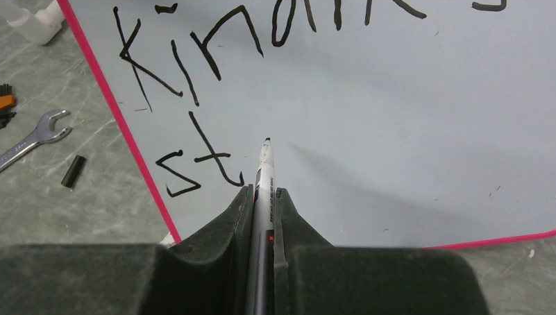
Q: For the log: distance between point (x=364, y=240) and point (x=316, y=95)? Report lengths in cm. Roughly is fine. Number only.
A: 14
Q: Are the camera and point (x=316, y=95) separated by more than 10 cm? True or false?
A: true
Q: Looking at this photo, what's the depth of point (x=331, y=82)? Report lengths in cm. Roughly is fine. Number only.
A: 20
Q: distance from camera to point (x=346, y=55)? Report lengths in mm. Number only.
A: 189
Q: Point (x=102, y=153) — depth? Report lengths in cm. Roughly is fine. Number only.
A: 39
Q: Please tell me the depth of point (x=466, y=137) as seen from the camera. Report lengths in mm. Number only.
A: 218
